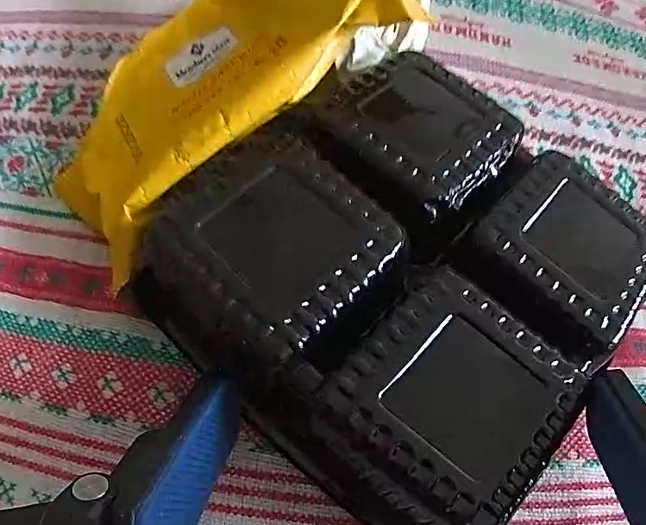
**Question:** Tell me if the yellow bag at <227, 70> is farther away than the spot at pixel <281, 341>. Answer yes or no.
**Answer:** Yes.

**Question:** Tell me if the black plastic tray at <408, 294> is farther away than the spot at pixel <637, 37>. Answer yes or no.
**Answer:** No.

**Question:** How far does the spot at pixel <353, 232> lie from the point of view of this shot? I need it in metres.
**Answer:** 0.112 metres.

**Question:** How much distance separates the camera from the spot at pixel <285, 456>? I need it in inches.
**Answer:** 4.7 inches.

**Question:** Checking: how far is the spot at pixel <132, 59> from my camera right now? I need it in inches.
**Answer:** 5.6 inches.

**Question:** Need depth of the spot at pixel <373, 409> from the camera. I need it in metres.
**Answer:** 0.095 metres.

